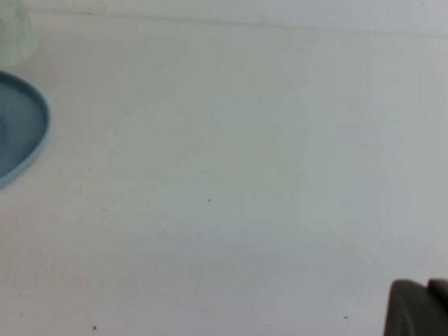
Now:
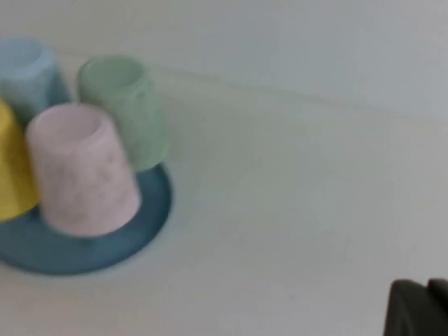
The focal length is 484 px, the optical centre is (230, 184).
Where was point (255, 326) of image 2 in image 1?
[180, 228]
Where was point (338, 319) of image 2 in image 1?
[279, 208]
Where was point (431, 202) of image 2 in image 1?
[358, 96]
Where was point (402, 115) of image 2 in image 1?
[312, 33]
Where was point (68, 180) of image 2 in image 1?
out of view
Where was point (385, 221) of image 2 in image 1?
[313, 117]
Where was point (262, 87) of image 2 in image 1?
[159, 22]
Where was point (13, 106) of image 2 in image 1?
out of view
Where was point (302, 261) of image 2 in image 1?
[227, 161]
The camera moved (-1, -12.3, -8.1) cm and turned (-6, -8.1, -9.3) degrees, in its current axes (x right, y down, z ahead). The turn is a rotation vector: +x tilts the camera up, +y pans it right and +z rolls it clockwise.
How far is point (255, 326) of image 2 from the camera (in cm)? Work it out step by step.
In image 1: (180, 228)
Lens distortion: small
With the camera's turn undone = (180, 228) rotated by (6, 8.1, 9.3) degrees = (246, 174)
Disparity in y = 174 − 326 = -152 px
Pixels from centre = 174 − 184 = -10 px
Depth = (focal length × move down − pixels from centre × move ahead) / disparity = (484 × (-12.3) − (-10) × (-8.1)) / (-152) = (-5953.2 − 81) / (-152) = -6034.2 / (-152) = 39.7 cm
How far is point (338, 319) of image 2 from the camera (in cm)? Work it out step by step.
In image 1: (279, 208)
Lens distortion: small
With the camera's turn undone = (279, 208) rotated by (6, 8.1, 9.3) degrees = (349, 171)
Disparity in y = 171 − 319 = -148 px
Pixels from centre = 171 − 184 = -13 px
Depth = (focal length × move down − pixels from centre × move ahead) / disparity = (484 × (-12.3) − (-13) × (-8.1)) / (-148) = (-5953.2 − 105.3) / (-148) = -6058.5 / (-148) = 40.9 cm
